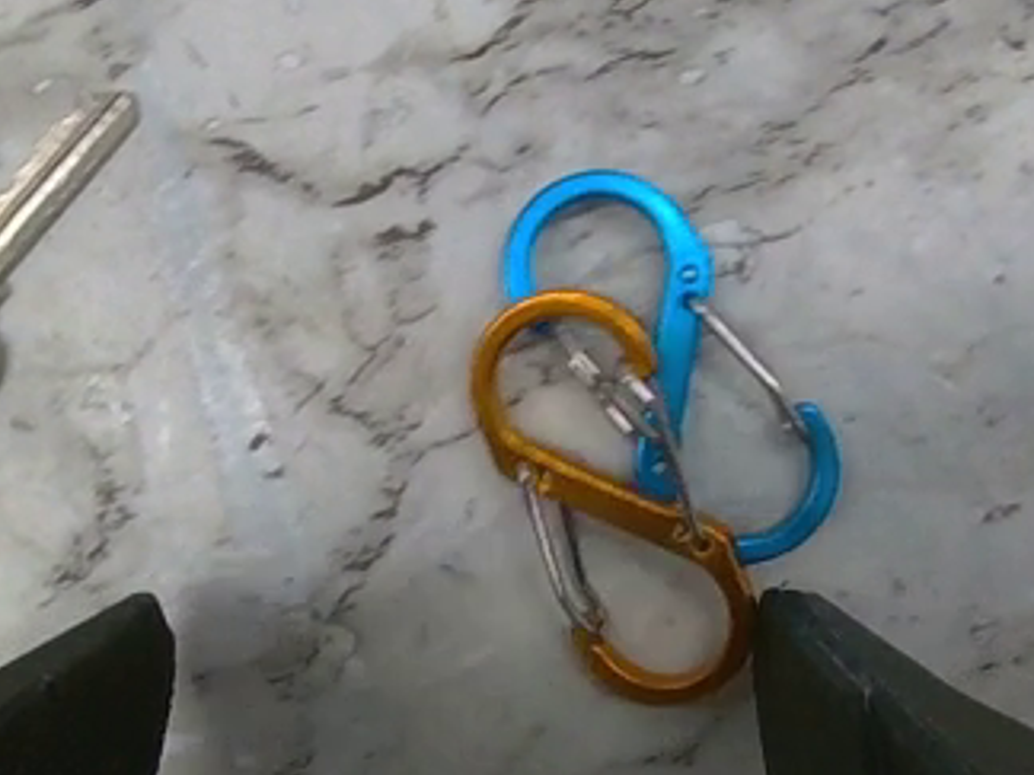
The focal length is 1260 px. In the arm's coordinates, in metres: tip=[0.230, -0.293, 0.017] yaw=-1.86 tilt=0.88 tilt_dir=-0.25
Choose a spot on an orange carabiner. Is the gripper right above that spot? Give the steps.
Orange carabiner: at (607, 502)
Where the gripper would land: (465, 616)
Offset right in the image ≈ 0.018 m
Offset up in the image ≈ 0.014 m
Image right, in the arm's axes = (cos(yaw), sin(yaw)) = (cos(-1.86), sin(-1.86)) = (-0.285, -0.958)
Image up, in the arm's axes = (-sin(yaw), cos(yaw)) = (0.958, -0.285)
Move = offset right × image right + offset up × image up = 0.018 × (-0.285, -0.958) + 0.014 × (0.958, -0.285) = (0.008, -0.021) m
Goal = tip + move = (0.230, -0.293) + (0.008, -0.021) = (0.238, -0.314) m
Distance to move = √(0.008² + (-0.021)²) = 0.022 m
Lined up (within 0.02 m)? 0.022 ≥ 0.02, so no
